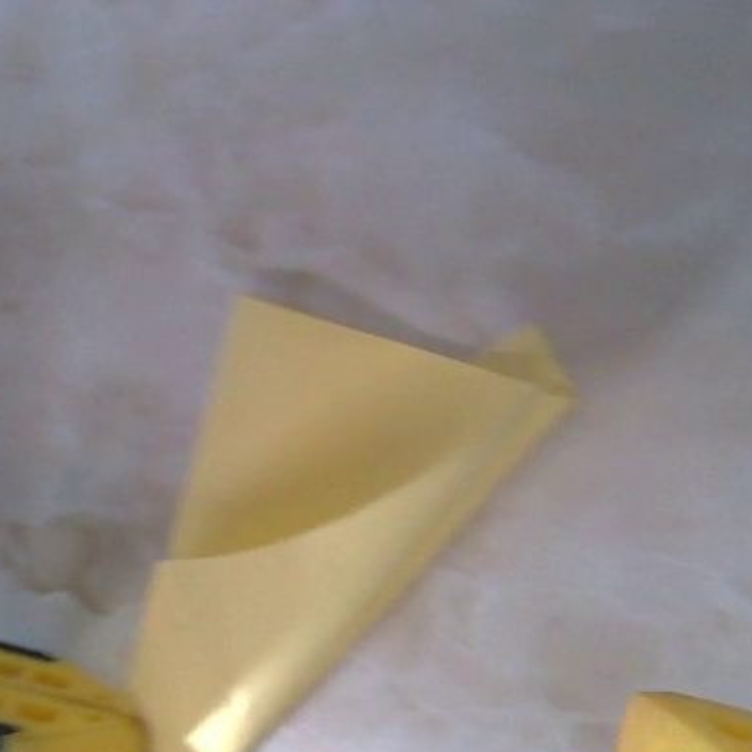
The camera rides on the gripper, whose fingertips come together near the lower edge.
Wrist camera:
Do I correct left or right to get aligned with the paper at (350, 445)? right
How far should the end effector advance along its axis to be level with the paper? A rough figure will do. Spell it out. nine centimetres
